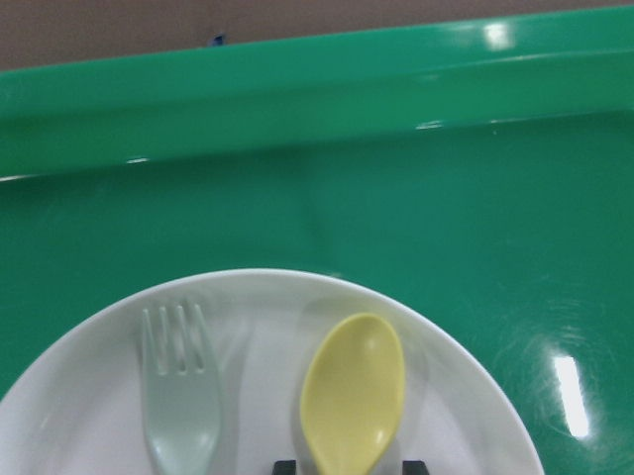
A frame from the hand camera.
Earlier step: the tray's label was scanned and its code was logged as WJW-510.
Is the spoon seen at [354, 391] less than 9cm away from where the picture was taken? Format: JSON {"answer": false}
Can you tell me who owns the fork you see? No, I can't tell from the photo.
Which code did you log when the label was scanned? WJW-510
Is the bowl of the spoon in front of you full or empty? The spoon's bowl is empty.
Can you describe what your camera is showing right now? A pale grey-green fork and a yellow spoon lie on a white plate in a shiny green tray, with the dark tips of a gripper at the bottom edge.
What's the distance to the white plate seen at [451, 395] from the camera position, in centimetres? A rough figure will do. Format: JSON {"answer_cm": 15}
